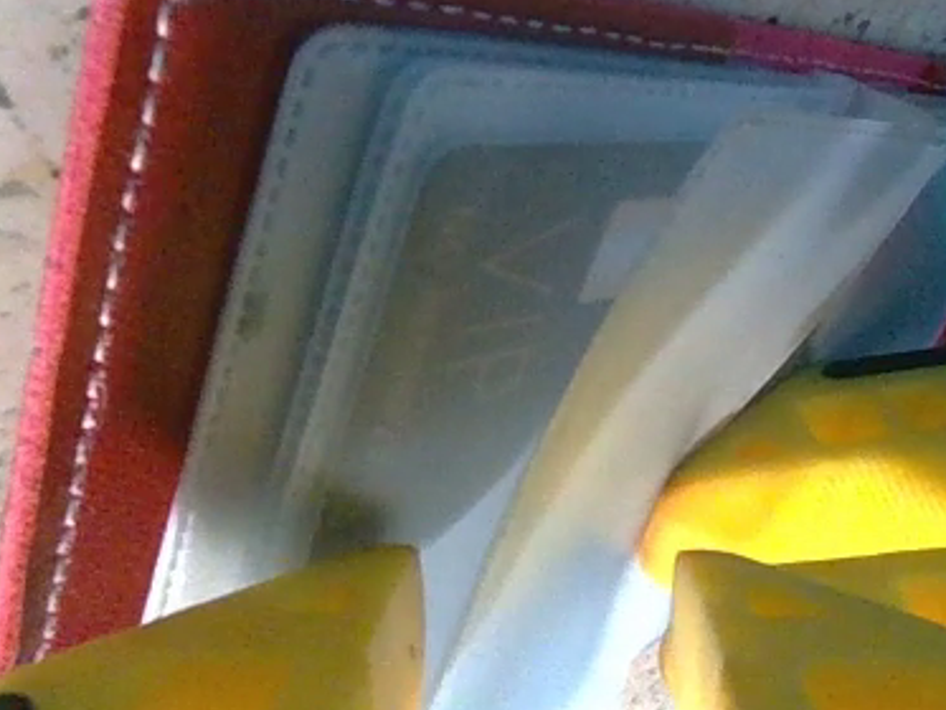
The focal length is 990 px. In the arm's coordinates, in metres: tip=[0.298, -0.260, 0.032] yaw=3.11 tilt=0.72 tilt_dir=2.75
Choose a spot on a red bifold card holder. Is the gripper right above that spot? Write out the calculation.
Red bifold card holder: pixel (592, 79)
Spot straight below the gripper: (471, 515)
Offset right in the image ≈ 0.016 m
Offset up in the image ≈ 0.046 m
Image right, in the arm's axes = (cos(yaw), sin(yaw)) = (cos(3.11), sin(3.11)) = (-1.000, 0.032)
Image up, in the arm's axes = (-sin(yaw), cos(yaw)) = (-0.032, -1.000)
Move = offset right × image right + offset up × image up = 0.016 × (-1.000, 0.032) + 0.046 × (-0.032, -1.000) = (-0.017, -0.045) m
Goal = tip + move = (0.298, -0.260) + (-0.017, -0.045) = (0.281, -0.305) m
Length of the move = √((-0.017)² + (-0.045)²) = 0.048 m
Lined up (within 0.02 m)? 0.048 ≥ 0.02, so no
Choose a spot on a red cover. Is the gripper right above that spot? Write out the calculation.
Red cover: pixel (204, 3)
Spot straight below the gripper: (471, 515)
Offset right in the image ≈ -0.013 m
Offset up in the image ≈ 0.060 m
Image right, in the arm's axes = (cos(yaw), sin(yaw)) = (cos(3.11), sin(3.11)) = (-1.000, 0.032)
Image up, in the arm's axes = (-sin(yaw), cos(yaw)) = (-0.032, -1.000)
Move = offset right × image right + offset up × image up = -0.013 × (-1.000, 0.032) + 0.060 × (-0.032, -1.000) = (0.011, -0.060) m
Goal = tip + move = (0.298, -0.260) + (0.011, -0.060) = (0.309, -0.320) m
Length of the move = √(0.011² + (-0.060)²) = 0.061 m
Lined up (within 0.02 m)? 0.061 ≥ 0.02, so no
